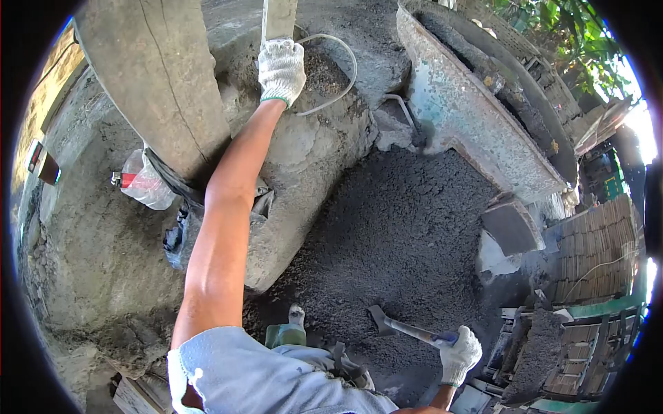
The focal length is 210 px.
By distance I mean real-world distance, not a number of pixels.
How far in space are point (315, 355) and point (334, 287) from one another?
2.170 feet

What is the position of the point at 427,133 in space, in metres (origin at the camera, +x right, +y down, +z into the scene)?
(0.400, -0.340, 0.828)

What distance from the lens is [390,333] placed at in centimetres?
113.6

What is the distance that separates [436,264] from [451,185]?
0.392 meters

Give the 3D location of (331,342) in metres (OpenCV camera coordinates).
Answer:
(-0.026, 0.852, 1.183)

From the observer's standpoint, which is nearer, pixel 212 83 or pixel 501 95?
pixel 212 83

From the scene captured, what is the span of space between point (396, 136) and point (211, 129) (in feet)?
2.832

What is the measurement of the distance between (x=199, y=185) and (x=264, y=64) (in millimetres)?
264

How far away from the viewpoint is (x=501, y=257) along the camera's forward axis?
107.2 cm

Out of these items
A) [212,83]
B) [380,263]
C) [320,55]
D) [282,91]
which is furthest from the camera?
[380,263]

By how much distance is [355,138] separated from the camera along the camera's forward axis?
901 mm

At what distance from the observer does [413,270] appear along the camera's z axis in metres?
0.945

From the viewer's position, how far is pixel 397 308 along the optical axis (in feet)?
3.557

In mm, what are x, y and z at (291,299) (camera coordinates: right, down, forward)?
(-271, 540, 1191)

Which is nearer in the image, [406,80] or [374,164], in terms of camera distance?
[406,80]

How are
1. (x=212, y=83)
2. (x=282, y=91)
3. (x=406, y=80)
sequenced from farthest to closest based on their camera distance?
(x=406, y=80) → (x=282, y=91) → (x=212, y=83)

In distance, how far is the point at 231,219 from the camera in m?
0.222

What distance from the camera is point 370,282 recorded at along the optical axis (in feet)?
3.396

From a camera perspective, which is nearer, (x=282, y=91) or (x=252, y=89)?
(x=282, y=91)

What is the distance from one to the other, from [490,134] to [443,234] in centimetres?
46.4

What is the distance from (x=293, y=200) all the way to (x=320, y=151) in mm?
211

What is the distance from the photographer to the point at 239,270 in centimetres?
20.6

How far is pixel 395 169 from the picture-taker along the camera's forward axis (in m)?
0.926
